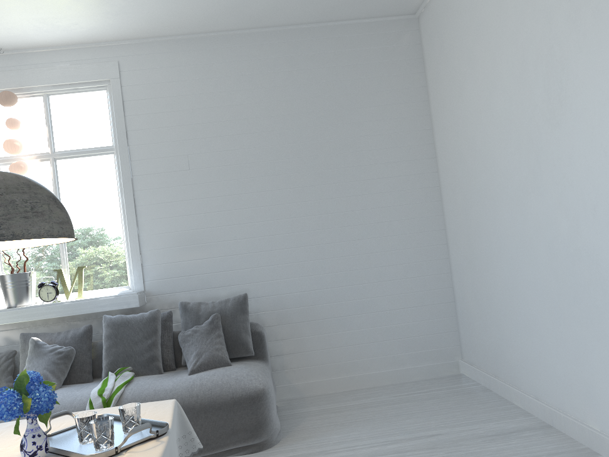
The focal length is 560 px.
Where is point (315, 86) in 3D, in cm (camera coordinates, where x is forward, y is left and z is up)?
(563, -11, 144)

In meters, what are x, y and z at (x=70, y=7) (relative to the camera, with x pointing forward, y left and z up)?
(4.69, 1.96, 1.85)

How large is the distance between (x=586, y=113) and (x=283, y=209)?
306cm

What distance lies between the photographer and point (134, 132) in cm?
547

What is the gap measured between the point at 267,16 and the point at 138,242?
250 cm

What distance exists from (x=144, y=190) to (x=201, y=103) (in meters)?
1.03

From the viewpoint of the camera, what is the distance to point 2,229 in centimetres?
203

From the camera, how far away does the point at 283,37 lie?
5625 mm

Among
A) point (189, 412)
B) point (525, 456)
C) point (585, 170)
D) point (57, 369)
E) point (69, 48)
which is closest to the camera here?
point (585, 170)

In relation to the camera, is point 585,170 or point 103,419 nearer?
point 103,419

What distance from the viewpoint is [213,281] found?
5454mm

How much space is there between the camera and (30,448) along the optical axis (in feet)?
7.21

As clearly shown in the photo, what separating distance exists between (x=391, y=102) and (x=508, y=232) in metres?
2.07

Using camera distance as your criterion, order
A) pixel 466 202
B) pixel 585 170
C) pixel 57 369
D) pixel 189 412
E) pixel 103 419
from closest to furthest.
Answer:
pixel 103 419 → pixel 585 170 → pixel 189 412 → pixel 57 369 → pixel 466 202

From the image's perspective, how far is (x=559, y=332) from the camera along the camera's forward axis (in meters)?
3.64

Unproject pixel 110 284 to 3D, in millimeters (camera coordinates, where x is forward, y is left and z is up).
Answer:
(5449, 1902, -547)

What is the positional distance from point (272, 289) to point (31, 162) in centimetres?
265

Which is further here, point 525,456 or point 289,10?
point 289,10

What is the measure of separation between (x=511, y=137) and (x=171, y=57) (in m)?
3.36

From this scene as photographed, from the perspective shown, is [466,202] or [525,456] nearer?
[525,456]

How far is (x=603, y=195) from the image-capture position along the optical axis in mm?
3024

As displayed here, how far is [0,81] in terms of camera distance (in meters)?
5.38

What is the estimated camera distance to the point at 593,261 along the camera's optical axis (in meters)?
3.18
